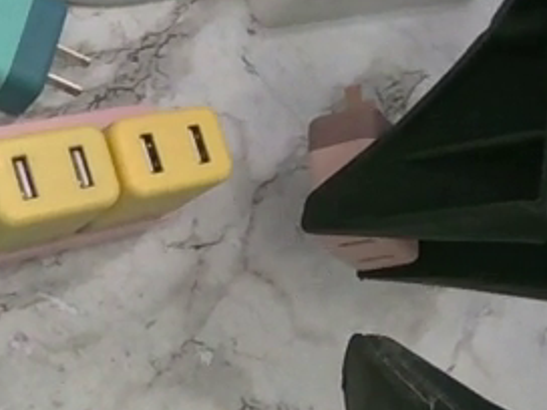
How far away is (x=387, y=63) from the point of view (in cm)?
44.2

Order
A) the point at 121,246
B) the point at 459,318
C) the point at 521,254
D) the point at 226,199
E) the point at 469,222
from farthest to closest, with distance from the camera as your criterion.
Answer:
the point at 459,318 > the point at 226,199 > the point at 121,246 > the point at 521,254 > the point at 469,222

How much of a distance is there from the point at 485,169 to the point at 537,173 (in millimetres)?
15

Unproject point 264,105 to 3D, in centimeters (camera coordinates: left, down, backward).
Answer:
(0.5, -4.3, -38.9)

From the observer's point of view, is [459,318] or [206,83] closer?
[206,83]

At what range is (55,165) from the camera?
0.24m

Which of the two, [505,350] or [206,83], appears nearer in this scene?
[206,83]

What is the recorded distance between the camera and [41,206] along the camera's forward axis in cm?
23.5

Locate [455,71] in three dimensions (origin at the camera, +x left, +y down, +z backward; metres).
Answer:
(-0.054, -0.040, -0.275)

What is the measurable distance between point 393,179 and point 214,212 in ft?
0.33

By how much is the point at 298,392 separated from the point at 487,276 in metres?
0.10

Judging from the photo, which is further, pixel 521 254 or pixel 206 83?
pixel 206 83

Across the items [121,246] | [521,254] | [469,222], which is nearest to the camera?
[469,222]

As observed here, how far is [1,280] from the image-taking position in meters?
0.30

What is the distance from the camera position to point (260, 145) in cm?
38.1

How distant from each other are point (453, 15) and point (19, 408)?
315mm

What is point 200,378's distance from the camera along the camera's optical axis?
334mm

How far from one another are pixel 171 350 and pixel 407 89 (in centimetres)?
19.2

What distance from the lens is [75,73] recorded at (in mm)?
336

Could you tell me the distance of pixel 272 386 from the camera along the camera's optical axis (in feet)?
1.16

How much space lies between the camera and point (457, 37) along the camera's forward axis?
480mm

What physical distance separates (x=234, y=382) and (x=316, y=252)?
0.07 metres

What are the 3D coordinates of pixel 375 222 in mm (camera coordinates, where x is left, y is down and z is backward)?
(-30, 6, -276)
